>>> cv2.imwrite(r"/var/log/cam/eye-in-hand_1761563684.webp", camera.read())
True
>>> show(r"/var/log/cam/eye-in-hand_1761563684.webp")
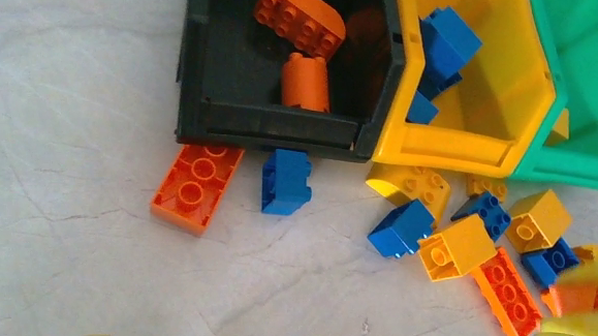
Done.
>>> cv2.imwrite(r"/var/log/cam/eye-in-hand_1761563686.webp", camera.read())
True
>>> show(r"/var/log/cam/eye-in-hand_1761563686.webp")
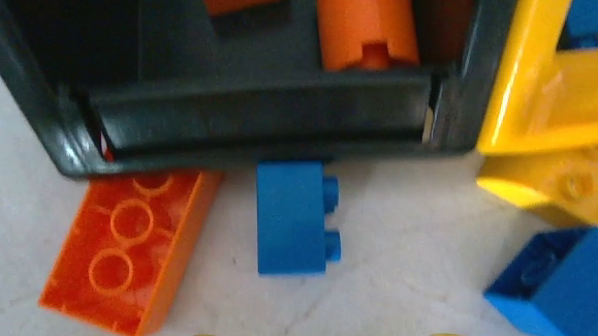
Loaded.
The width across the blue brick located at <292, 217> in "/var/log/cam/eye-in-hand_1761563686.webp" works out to 1.9 cm.
